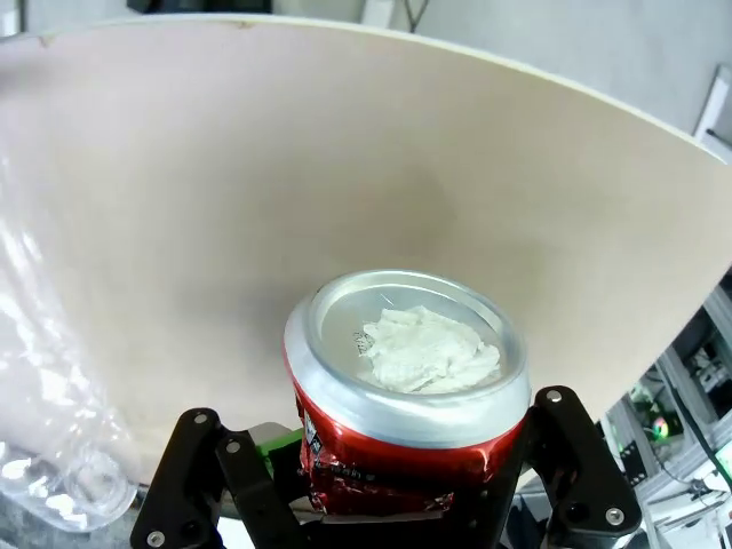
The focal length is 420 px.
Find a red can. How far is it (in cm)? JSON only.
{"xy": [384, 452], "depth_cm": 8.2}
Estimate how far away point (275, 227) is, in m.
0.122
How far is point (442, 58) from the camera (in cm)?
8.9
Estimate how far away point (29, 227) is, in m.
0.115
